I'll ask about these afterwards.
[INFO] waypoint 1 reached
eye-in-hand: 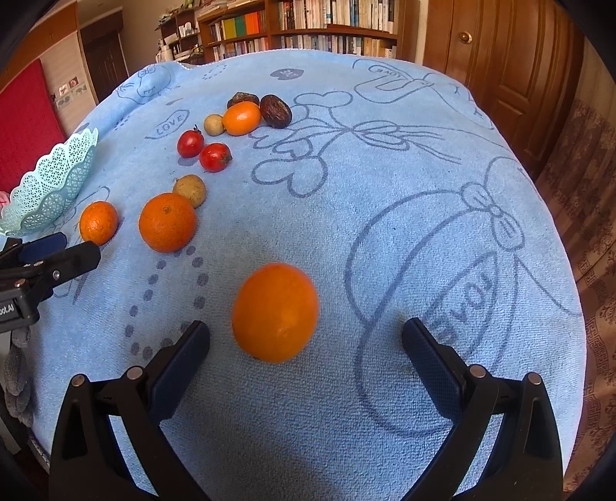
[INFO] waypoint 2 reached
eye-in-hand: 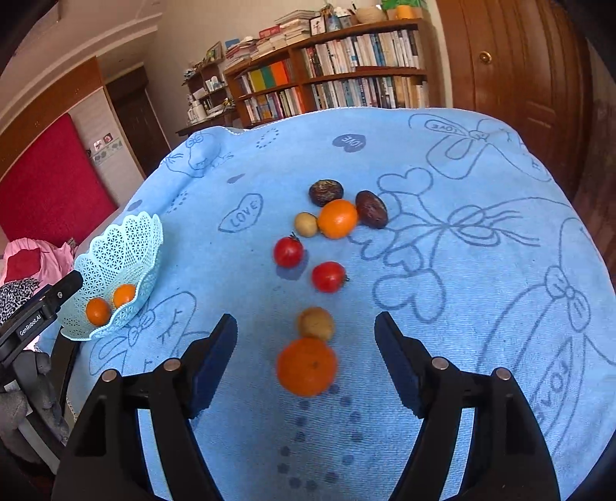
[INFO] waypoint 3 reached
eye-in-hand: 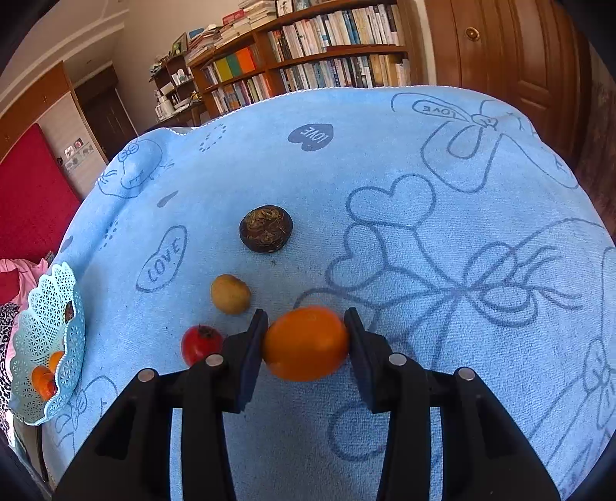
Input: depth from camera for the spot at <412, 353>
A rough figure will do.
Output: Approx. 4 inches.
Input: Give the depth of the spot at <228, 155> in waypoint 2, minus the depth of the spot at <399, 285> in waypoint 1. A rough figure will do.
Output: 15 inches.
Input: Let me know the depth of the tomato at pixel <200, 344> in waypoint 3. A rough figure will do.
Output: Approx. 5 inches.
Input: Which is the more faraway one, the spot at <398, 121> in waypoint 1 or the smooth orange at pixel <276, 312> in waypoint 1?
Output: The spot at <398, 121> in waypoint 1.
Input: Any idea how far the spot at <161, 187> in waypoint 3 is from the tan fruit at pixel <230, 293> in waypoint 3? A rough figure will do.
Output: Approx. 11 inches.
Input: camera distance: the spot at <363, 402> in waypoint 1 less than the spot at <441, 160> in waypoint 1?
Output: Yep.
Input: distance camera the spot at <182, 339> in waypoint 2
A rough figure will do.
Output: Approx. 8 inches.
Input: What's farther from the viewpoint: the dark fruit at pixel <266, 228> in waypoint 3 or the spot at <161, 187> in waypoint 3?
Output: The spot at <161, 187> in waypoint 3.
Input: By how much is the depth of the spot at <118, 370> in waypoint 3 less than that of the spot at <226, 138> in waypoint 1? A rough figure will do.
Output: 3 inches.
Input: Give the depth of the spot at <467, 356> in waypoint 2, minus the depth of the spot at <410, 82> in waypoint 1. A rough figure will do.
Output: -6 inches.
